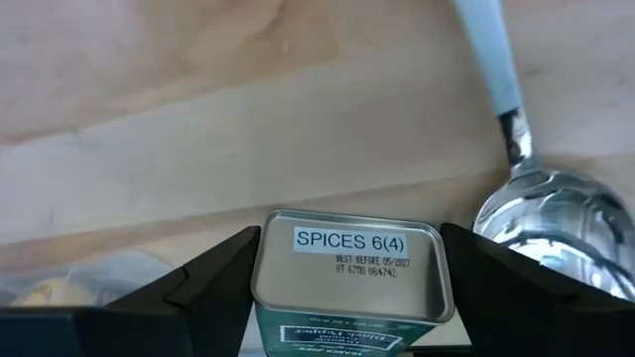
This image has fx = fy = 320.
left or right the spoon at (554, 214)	right
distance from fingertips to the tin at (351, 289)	2.2 centimetres
